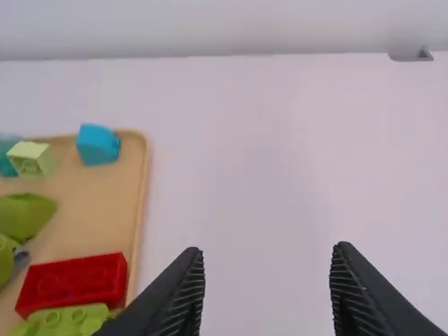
how much to move the arm left or right and up or down so it lines up with the red brick near column 72, row 281 left: 13.4 centimetres and down: 12.1 centimetres
I need to center on the blue block near column 97, row 144. Shift left or right? left
Is the blue block near column 97, row 144 still farther away than 9.3 centimetres along the line the tool tip is pointing? Return a boolean. true
Tool tip moves 24 centimetres along its heading. Still short of the red brick near column 72, row 281 afterwards? Return a boolean. false
